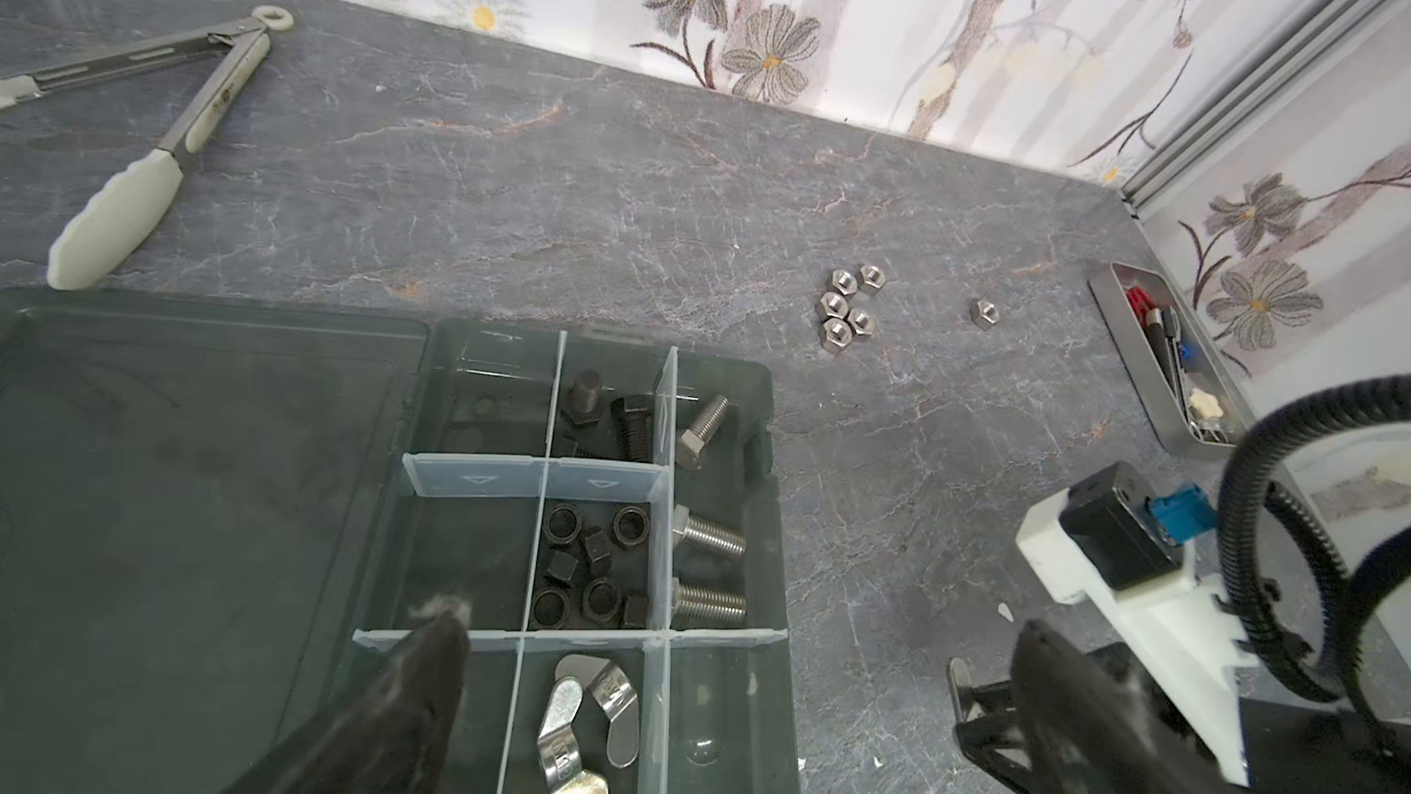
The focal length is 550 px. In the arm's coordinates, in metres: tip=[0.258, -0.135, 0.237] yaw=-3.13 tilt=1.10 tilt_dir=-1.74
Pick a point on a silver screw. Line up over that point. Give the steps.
Silver screw: at (689, 528)
Spot straight below the gripper: (576, 703)
Offset right in the image ≈ 0.051 m
Offset up in the image ≈ 0.080 m
Image right, in the arm's axes = (cos(yaw), sin(yaw)) = (cos(-3.13), sin(-3.13)) = (-1.000, -0.012)
Image up, in the arm's axes = (-sin(yaw), cos(yaw)) = (0.012, -1.000)
Move = offset right · image right + offset up · image up = 0.051 · (-1.000, -0.012) + 0.080 · (0.012, -1.000) = (-0.050, -0.081) m
New position = tip + move = (0.258, -0.135) + (-0.050, -0.081) = (0.208, -0.216) m
Length of the move = √((-0.050)² + (-0.081)²) = 0.095 m
Lined up already (within 0.02 m)? 0.095 ≥ 0.02, so no
